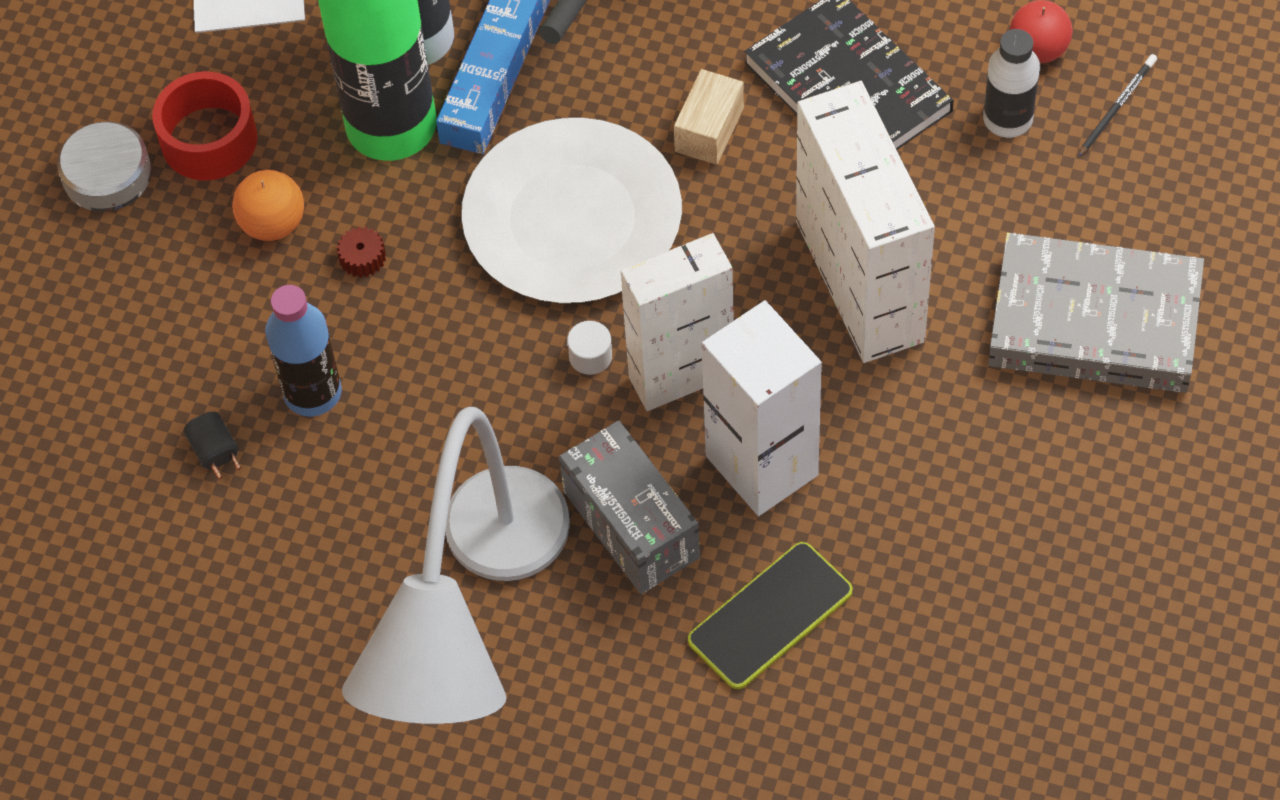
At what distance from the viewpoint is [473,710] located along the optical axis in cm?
230.2

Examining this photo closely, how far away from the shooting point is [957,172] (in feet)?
9.475

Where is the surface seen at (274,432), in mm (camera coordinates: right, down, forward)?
(-331, 29, 2777)

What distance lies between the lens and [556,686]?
264.2 centimetres

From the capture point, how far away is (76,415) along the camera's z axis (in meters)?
2.793

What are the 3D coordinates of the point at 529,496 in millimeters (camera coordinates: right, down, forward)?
(-98, 85, 2714)

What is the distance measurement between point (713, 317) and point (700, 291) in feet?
0.173

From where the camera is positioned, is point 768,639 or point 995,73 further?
point 995,73

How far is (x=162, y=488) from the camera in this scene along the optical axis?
9.030 ft

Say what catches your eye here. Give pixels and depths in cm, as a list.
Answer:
- plate (570,208): 288.0 cm

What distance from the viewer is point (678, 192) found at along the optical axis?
2867mm

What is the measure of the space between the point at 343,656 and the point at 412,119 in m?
0.533

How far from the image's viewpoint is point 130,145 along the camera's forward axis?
9.502 ft

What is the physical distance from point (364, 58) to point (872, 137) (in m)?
0.470

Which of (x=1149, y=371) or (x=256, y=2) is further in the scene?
(x=256, y=2)

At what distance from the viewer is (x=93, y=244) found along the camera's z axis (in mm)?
2884

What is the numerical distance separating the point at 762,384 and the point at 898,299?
220 mm

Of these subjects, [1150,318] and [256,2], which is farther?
[256,2]
